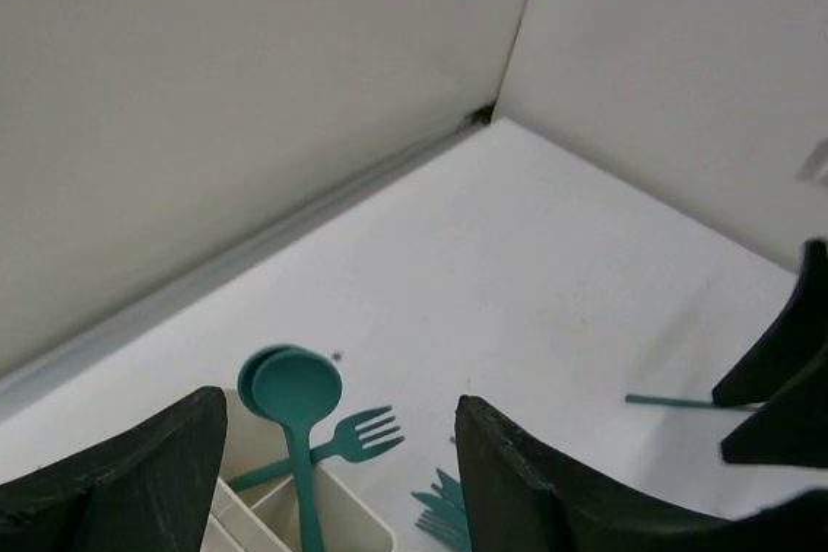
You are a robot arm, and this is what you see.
**Question:** Work out how far left or right the spoon at column 297, row 386 is from the claw.
Options: left by 1.0 in | right by 1.0 in
**Answer:** left by 1.0 in

**Question:** The handle at column 297, row 438 is to the right of the end effector, true?
Options: No | Yes
**Answer:** No

**Question:** In gripper-forward terms, how far away is the spoon at column 297, row 386 from the tips?
Options: 1.7 in | 2.9 in
**Answer:** 2.9 in

**Question:** How far ahead of the fingertips is the handle at column 297, row 438, measured along the gripper's pointing direction?
Options: 1.1 in | 2.3 in | 4.8 in | 10.2 in
**Answer:** 2.3 in

